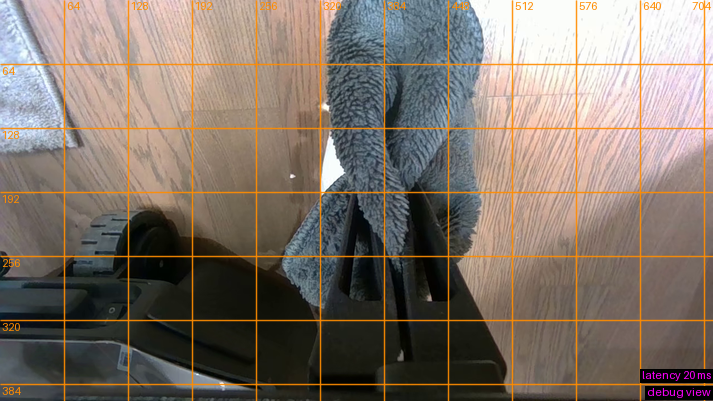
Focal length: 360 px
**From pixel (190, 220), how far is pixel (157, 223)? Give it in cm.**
4.4 centimetres

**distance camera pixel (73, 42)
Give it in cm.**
42.0 centimetres

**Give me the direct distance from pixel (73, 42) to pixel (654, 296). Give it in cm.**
93.1 centimetres

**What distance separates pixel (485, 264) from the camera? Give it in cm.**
56.8 centimetres

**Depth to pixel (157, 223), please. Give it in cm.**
51.4 centimetres

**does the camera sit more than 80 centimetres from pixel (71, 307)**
Nope

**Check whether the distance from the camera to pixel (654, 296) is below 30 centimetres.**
Nope

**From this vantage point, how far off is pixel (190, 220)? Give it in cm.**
54.0 centimetres

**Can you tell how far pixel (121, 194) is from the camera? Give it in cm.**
52.1 centimetres

